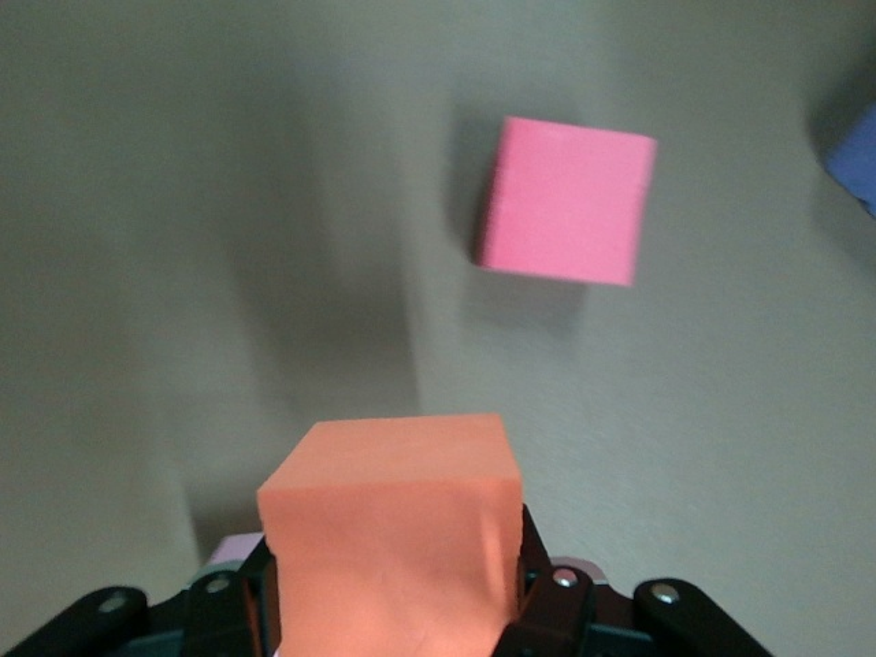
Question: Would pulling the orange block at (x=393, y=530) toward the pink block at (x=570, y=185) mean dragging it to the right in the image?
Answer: yes

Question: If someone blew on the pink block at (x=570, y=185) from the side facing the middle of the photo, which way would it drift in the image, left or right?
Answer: right

